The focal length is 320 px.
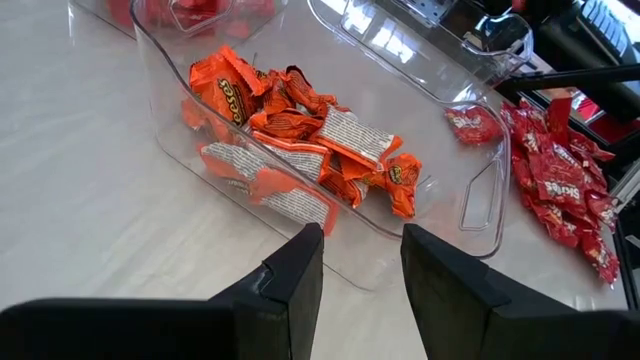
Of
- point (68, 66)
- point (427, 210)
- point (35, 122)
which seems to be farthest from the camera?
point (427, 210)

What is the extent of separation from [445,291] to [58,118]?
0.931ft

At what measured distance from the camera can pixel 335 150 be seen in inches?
10.53

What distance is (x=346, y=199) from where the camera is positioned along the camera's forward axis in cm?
28.2

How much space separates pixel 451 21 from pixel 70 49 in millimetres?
541

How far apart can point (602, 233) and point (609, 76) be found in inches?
9.87

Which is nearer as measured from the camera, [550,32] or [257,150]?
[257,150]

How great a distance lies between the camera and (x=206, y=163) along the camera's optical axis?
0.24 meters

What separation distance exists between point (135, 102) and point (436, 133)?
34.1 cm

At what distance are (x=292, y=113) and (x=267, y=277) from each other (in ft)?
0.76

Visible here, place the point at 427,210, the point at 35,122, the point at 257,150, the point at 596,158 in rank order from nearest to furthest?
the point at 257,150 → the point at 35,122 → the point at 427,210 → the point at 596,158

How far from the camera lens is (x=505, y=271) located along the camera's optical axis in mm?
334

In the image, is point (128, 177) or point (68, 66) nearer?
point (128, 177)

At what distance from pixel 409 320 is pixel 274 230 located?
13.1cm

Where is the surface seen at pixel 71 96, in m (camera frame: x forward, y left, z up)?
(0.248, 0.195, 0.067)

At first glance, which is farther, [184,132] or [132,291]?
[184,132]

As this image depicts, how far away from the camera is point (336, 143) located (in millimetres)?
267

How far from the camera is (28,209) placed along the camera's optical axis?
0.20 metres

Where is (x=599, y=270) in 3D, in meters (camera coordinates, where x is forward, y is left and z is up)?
(0.379, -0.327, -0.103)

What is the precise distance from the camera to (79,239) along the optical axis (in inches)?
7.84

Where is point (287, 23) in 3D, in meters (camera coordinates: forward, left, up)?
(0.424, 0.047, 0.210)

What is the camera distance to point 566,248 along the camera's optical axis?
0.40 meters

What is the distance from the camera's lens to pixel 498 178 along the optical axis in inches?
9.41
